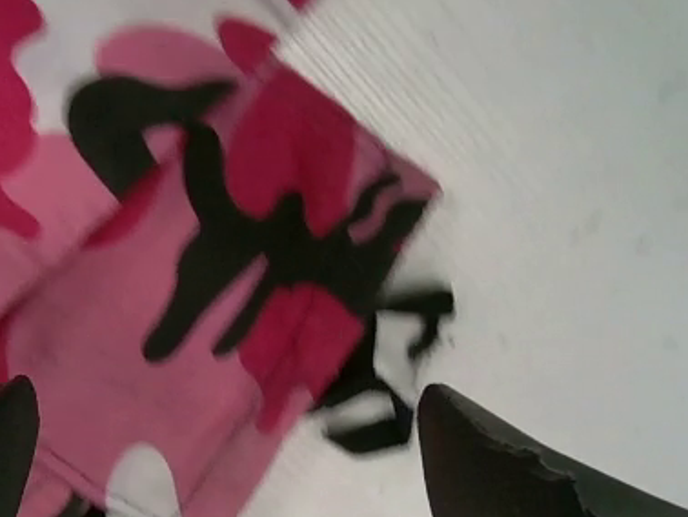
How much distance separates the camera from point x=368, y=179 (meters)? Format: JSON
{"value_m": 0.282}
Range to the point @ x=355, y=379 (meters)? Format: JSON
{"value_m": 0.298}
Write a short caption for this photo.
A piece of camouflage-patterned fabric lies on a pale surface between dark gripper fingertips.
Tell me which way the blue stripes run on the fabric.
The fabric has no blue stripes; it has a camouflage pattern in pink, deep pinkish red, black and white.
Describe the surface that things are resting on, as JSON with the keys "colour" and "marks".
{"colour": "white or pale grey", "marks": "fine parallel lines in one area and a few faint smudges"}
